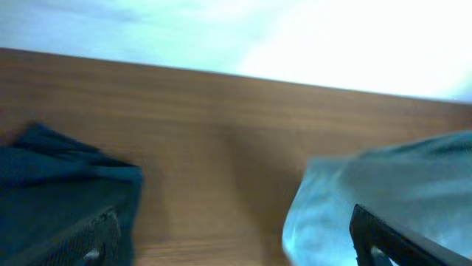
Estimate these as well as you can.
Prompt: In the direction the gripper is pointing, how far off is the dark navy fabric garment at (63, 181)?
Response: Around 22.7 centimetres forward.

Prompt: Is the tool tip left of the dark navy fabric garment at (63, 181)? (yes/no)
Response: no

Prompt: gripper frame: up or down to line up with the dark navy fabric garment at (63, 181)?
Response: Shift down.

